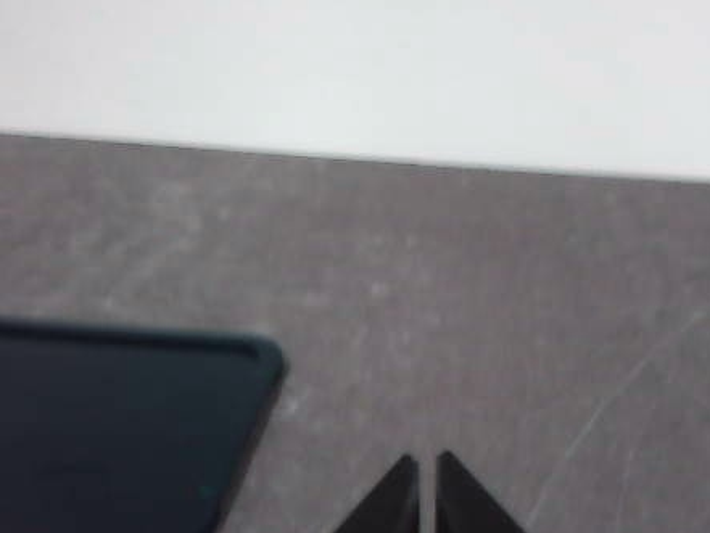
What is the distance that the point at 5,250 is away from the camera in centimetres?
52.9

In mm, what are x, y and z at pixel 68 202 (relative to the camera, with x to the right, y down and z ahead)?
(-226, -50, 608)

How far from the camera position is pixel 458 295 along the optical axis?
47.5 cm

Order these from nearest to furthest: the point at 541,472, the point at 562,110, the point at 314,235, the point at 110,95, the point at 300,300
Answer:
the point at 541,472 → the point at 300,300 → the point at 314,235 → the point at 562,110 → the point at 110,95

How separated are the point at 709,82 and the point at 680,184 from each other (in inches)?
3.71

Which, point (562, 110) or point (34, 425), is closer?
point (34, 425)

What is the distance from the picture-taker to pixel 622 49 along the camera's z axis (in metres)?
0.638

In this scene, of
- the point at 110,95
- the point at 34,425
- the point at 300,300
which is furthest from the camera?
the point at 110,95

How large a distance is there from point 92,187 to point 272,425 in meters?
0.364

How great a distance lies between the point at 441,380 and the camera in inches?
15.28

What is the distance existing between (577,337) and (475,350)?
66 mm

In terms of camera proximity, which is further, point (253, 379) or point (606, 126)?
point (606, 126)

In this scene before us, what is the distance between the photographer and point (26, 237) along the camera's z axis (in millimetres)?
549

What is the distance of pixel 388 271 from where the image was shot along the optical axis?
506 millimetres

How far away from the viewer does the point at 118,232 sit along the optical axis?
557 mm

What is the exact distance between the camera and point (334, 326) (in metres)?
0.441

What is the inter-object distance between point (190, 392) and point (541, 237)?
307 millimetres

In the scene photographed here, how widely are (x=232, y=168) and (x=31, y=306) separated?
273mm

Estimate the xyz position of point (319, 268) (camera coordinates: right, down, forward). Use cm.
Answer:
(-2.4, 0.1, 51.0)

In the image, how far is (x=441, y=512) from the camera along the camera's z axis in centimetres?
9.9

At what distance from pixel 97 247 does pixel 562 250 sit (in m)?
0.338

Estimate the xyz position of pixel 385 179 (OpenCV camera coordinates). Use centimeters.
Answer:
(2.8, -8.0, 67.3)

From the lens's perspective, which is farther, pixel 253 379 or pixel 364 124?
pixel 364 124
